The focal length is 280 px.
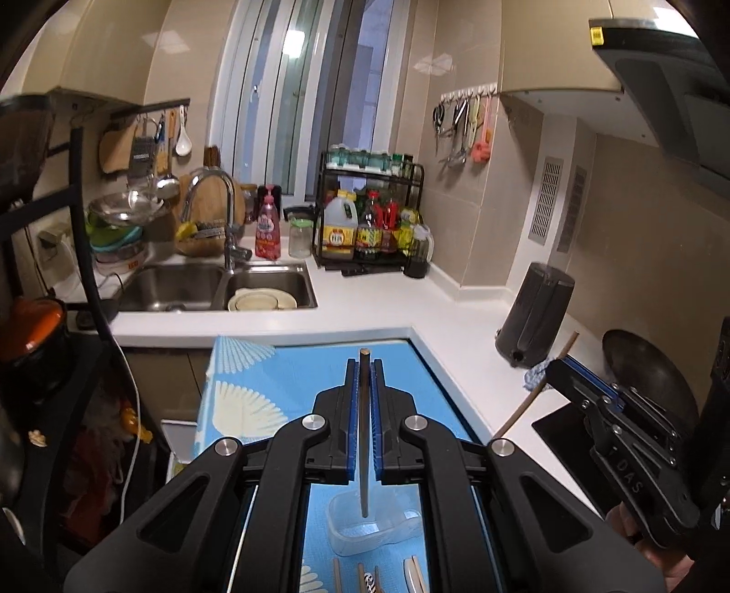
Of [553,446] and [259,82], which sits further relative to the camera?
[259,82]

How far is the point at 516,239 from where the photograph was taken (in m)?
0.860

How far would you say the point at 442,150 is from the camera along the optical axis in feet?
2.999

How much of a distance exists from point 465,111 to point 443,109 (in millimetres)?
163

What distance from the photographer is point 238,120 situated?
3.019 feet

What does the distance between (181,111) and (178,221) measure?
44.6cm

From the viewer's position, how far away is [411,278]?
104.9cm

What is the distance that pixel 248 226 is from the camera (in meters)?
1.029

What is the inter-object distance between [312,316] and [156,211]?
0.686m

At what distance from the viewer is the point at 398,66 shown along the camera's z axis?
92.6 centimetres

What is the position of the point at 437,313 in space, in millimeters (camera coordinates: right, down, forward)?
(216, 50, 819)

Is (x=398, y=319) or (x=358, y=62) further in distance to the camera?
(x=358, y=62)

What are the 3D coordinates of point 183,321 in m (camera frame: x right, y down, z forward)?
(-0.460, 0.063, 0.599)

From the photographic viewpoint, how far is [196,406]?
0.672 metres

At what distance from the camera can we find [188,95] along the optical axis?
700mm

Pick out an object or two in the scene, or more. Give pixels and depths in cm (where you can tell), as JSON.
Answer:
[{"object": "black kettle", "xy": [534, 315], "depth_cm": 53.9}, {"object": "black shelf", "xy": [79, 365]}, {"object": "blue patterned mat", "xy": [273, 392], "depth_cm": 51.6}, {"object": "clear plastic utensil holder", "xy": [365, 529]}, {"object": "dark wooden chopstick", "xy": [363, 438]}, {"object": "wok", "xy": [648, 370]}]

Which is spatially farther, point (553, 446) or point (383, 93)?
point (383, 93)

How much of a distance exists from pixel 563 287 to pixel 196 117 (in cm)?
130.0
